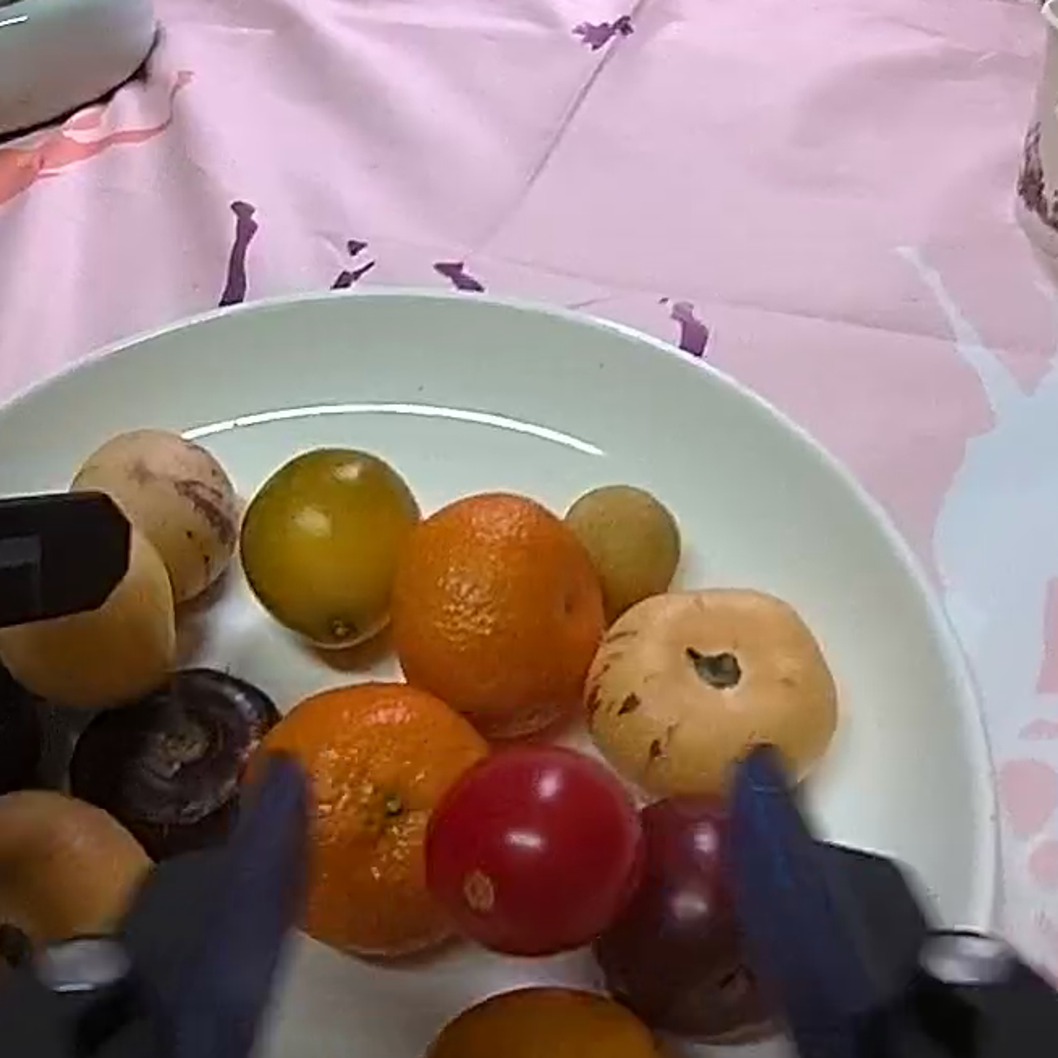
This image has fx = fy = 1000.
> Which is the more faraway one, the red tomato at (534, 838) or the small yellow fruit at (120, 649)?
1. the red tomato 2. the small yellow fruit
2.
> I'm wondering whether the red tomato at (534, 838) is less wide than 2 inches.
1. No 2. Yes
2.
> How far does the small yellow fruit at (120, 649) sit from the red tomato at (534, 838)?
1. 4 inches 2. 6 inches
1.
